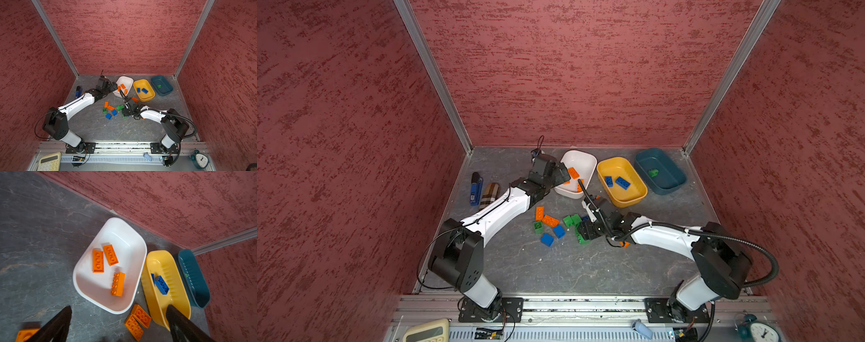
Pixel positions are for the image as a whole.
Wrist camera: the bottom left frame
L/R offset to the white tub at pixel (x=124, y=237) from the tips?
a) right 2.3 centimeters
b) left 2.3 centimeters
a

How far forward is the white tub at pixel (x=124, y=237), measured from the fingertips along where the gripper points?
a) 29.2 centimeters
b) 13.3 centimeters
a

